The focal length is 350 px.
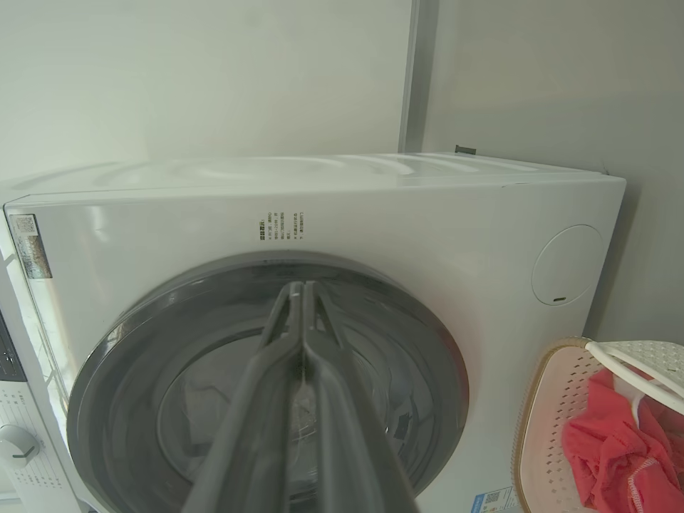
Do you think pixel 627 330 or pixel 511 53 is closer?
pixel 627 330

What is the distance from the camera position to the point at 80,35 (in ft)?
2.359

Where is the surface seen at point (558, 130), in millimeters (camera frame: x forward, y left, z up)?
(586, -342, 200)

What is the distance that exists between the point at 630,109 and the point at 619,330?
0.289m

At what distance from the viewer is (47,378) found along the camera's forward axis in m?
0.384

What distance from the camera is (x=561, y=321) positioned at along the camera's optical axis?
496 mm

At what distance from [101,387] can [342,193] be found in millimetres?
336

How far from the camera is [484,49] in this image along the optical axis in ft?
2.501

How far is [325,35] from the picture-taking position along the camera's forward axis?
841 mm

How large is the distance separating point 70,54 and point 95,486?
33.14 inches

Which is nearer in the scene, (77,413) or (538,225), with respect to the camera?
(77,413)

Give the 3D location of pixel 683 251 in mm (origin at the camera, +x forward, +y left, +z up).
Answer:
(410, -388, 6)

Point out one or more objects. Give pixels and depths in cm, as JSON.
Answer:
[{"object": "basket", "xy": [542, 428], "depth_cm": 46.8}]

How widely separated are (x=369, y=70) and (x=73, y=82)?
0.672 metres

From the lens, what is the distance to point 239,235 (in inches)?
14.57

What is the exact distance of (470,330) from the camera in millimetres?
467

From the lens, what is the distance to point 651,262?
0.446 metres
